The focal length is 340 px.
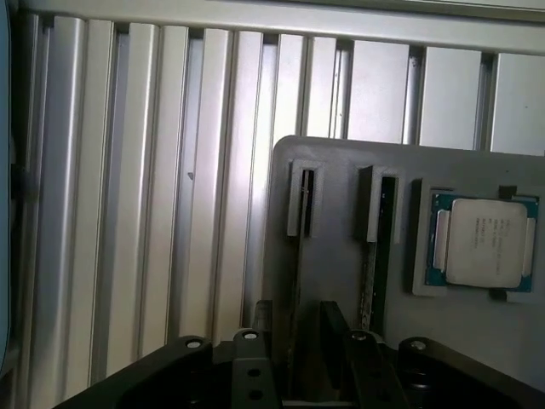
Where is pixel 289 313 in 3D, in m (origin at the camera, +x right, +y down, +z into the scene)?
(0.009, 0.055, 0.174)

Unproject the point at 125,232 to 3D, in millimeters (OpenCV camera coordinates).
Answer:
(-80, 13, 182)

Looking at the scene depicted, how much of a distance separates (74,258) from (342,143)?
157 mm

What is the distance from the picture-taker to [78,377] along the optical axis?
7.16 inches

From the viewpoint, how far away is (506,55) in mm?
182

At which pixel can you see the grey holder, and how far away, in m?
(333, 158), 0.174 m

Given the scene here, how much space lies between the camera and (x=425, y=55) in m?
0.182

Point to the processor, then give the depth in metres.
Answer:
(482, 240), 0.160 metres

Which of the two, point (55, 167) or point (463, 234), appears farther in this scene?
point (55, 167)

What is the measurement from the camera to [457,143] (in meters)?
0.181

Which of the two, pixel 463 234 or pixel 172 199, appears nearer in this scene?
pixel 463 234

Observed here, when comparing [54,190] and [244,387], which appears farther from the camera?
[54,190]

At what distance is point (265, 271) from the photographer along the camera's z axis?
17.5 centimetres

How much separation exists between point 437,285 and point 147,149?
0.166m

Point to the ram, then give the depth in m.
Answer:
(295, 273), 0.171 m

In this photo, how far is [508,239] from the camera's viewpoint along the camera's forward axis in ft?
0.526

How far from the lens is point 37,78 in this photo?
18.0 cm

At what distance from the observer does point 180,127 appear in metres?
0.183

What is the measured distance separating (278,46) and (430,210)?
0.386ft
